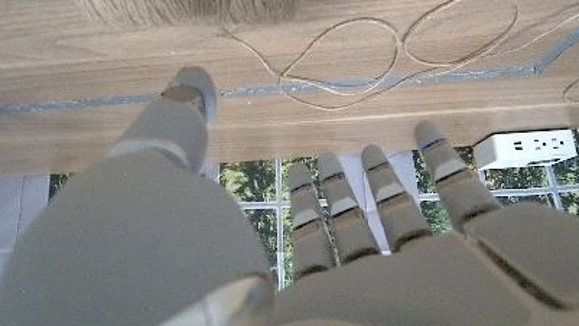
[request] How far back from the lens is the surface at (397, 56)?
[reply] 31.9 centimeters
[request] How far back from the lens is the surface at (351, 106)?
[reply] 42.4 centimeters
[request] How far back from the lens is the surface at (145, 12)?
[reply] 15.6 centimeters
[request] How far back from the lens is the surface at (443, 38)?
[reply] 29.6 centimeters
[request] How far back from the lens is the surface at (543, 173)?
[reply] 59.1 centimeters
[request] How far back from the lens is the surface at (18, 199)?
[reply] 65.0 centimeters
